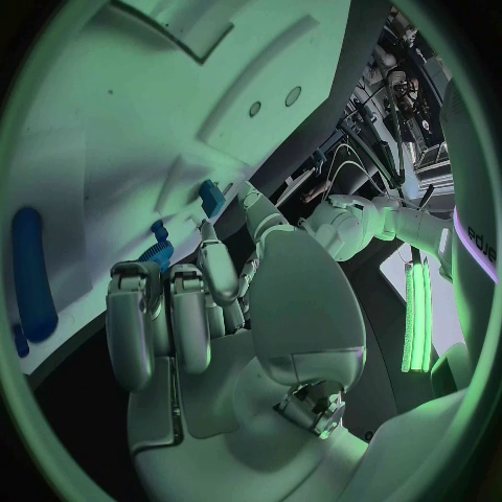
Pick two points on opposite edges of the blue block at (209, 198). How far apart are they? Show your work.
Actual size ≈ 2.2 cm
Edges: (201, 204), (220, 192)
Size in the image = √((220 - 201)² + (204 - 192)²) = 22 px
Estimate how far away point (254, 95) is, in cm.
8.0
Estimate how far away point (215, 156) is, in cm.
12.1
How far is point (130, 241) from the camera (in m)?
0.110
